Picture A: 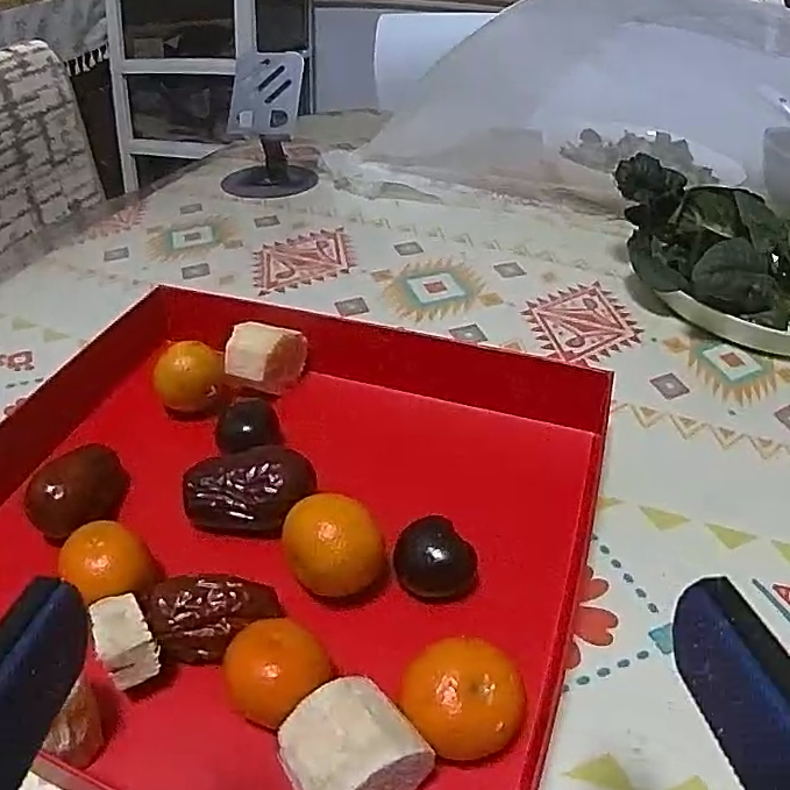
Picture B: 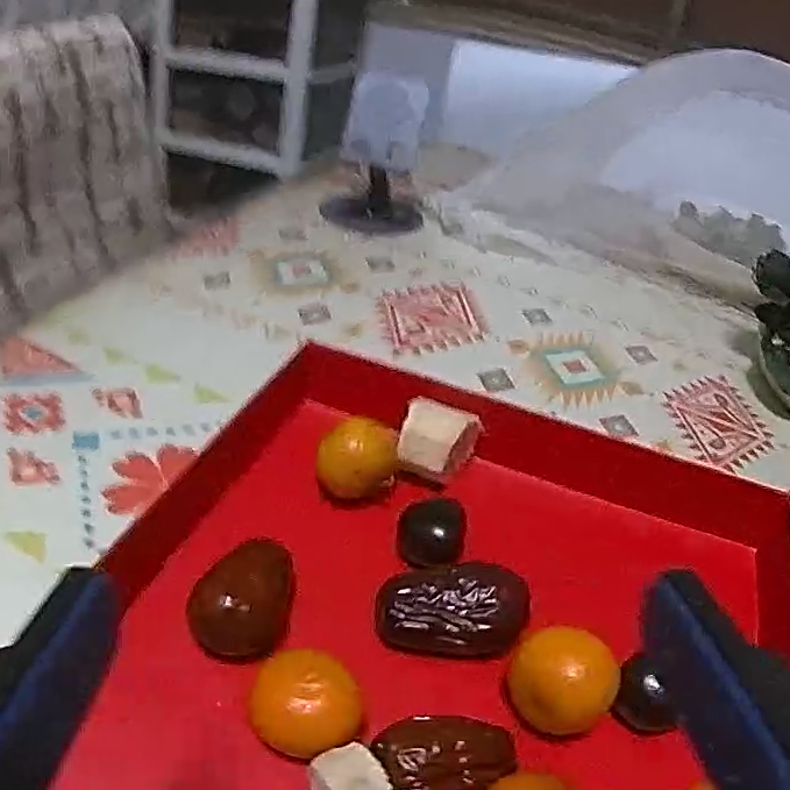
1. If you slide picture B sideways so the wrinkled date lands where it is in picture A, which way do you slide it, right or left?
Left.
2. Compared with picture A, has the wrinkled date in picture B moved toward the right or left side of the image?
Right.
